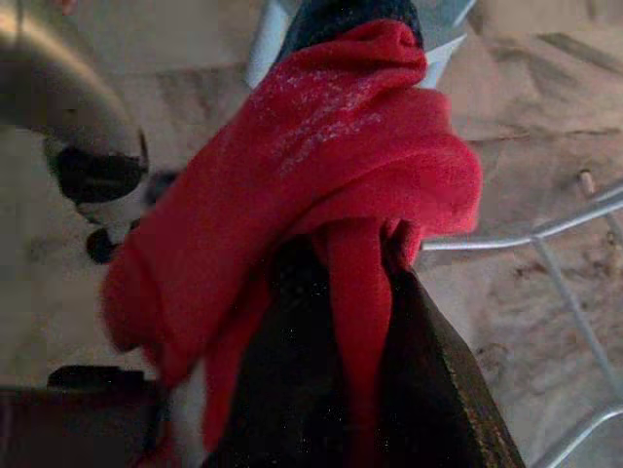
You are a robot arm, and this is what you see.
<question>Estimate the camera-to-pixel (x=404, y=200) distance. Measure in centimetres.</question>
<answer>7.2 centimetres or so.</answer>
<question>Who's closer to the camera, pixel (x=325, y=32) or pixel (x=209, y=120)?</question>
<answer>Pixel (x=325, y=32) is closer to the camera.</answer>
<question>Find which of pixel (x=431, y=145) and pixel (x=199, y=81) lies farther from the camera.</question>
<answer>I'd go with pixel (x=199, y=81).</answer>
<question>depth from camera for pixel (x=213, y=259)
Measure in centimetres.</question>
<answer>Roughly 9.0 centimetres from the viewpoint.</answer>
